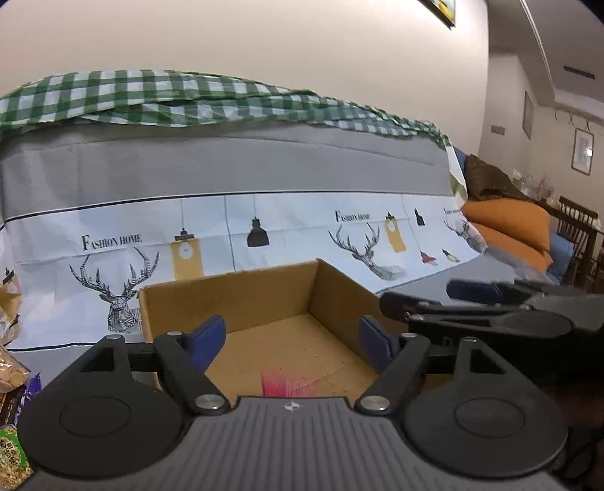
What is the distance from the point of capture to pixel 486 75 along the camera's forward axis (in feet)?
4.710

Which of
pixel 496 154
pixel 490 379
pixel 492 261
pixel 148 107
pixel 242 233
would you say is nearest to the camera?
pixel 490 379

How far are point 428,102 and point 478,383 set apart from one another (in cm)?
146.1

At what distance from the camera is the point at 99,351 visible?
0.075 metres

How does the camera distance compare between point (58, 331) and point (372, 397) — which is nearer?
point (372, 397)

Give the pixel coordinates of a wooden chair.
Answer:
(578, 227)

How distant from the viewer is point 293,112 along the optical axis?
635 mm

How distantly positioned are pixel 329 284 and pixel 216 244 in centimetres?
27.2

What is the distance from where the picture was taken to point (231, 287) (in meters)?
0.379

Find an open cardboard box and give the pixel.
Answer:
(242, 298)

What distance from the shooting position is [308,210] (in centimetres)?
71.7

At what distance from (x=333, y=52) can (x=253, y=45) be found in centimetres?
30.3

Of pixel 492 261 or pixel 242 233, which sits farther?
pixel 492 261

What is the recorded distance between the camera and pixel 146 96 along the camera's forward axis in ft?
1.451

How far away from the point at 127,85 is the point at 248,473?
2.080ft

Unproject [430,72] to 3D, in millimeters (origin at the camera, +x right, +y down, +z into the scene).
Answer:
(684, -904, 1075)

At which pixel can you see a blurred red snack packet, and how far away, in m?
[283,383], 0.340 m

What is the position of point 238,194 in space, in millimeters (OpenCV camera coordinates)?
(-124, -130, 613)

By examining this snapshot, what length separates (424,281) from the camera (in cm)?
73.1

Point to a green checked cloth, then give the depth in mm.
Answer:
(189, 98), 498 mm

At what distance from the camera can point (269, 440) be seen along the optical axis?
0.048 metres
